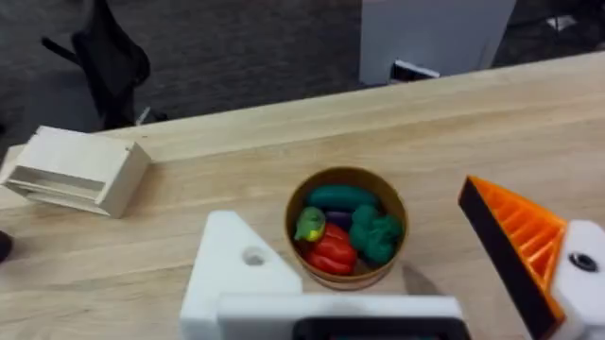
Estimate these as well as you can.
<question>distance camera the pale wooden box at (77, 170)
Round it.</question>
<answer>That's 0.53 metres.</answer>
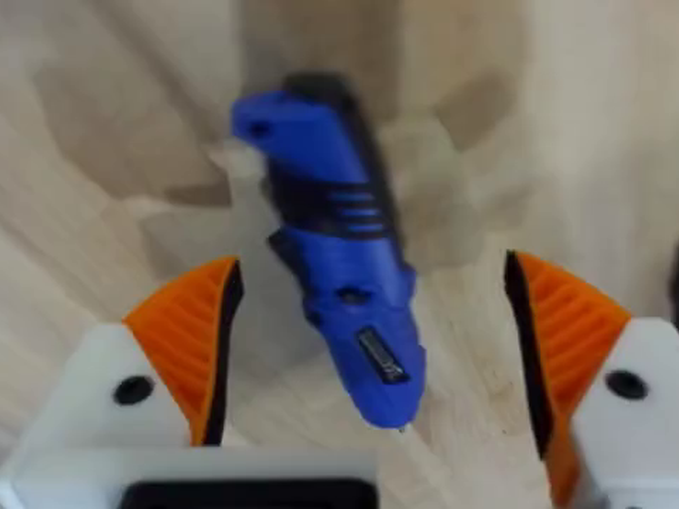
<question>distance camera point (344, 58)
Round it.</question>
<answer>That's 0.20 metres.</answer>
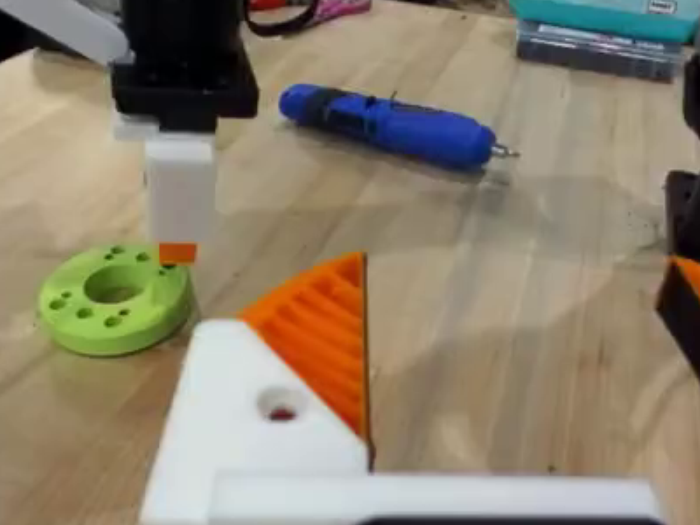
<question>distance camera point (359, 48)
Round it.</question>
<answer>That's 0.79 metres.</answer>
